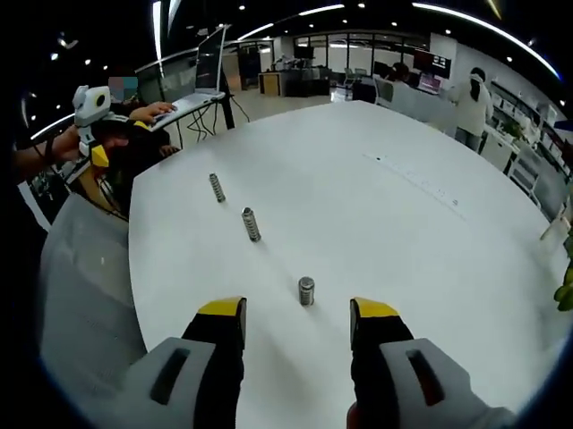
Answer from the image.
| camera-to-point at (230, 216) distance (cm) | 30.8 |
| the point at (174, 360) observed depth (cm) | 4.6 |
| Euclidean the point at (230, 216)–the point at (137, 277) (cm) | 20.2 |
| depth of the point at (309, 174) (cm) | 37.9 |
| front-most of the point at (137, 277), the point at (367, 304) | point at (367, 304) |
